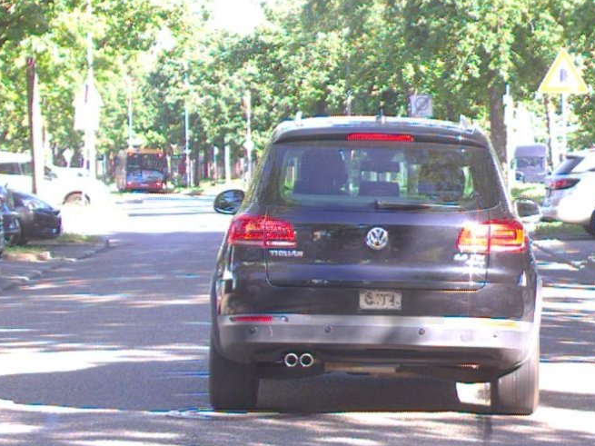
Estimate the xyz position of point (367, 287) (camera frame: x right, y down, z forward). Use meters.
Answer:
(0.36, 0.33, 16.14)

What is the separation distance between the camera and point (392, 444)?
15.3m

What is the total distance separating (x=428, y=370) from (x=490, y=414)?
466 mm

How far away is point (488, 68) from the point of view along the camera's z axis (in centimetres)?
7784

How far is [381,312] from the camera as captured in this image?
53.1ft

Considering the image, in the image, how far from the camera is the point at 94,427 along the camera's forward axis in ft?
54.1

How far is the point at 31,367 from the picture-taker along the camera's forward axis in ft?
69.6

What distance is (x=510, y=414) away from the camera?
55.6 ft

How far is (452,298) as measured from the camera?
52.6ft

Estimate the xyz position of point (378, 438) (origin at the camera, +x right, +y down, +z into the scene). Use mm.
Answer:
(409, 1084, 15789)

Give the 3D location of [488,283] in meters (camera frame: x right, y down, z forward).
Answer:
(1.00, 0.32, 16.26)

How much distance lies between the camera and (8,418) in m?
17.2

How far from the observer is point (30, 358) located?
22.2 meters
